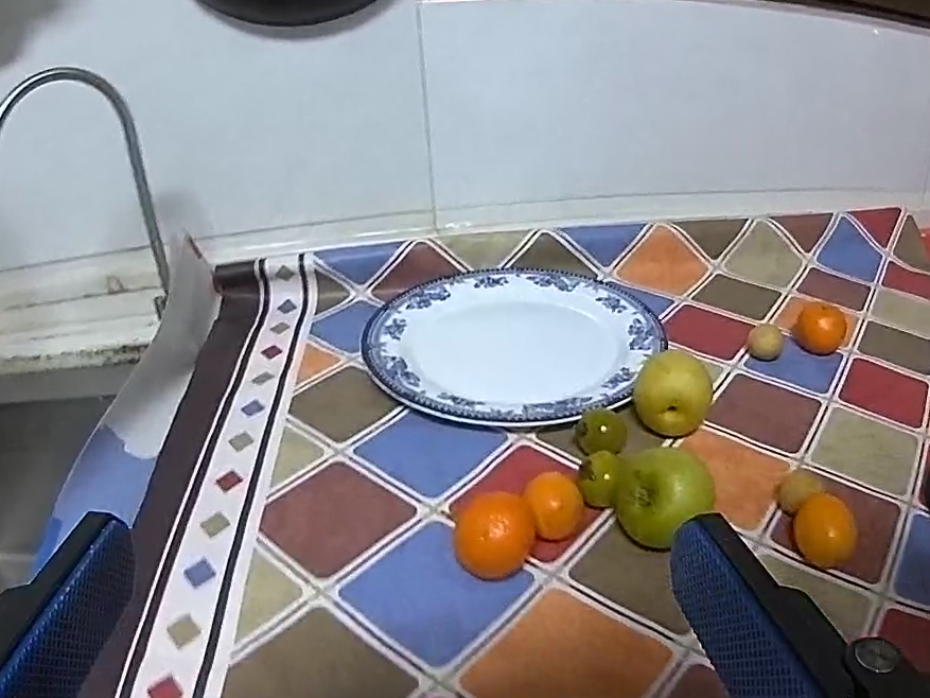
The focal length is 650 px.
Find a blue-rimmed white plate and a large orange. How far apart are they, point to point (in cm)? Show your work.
Blue-rimmed white plate: at (502, 346), depth ~ 47.3 cm
Large orange: at (495, 523), depth ~ 28.1 cm
Difference in the image plane ~ 8.1 cm
Depth difference = 47.3 - 28.1 = 19.2 cm
Distance = sqrt(difference in the image plane**2 + depth difference**2) = sqrt(8.1**2 + 19.2**2) = 20.8 cm
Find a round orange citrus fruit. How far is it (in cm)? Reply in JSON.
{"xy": [555, 500], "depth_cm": 30.1}
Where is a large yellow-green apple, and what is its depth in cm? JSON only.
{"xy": [666, 485], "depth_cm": 27.6}
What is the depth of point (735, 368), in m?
0.42
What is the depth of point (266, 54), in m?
0.50
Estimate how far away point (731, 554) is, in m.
0.09
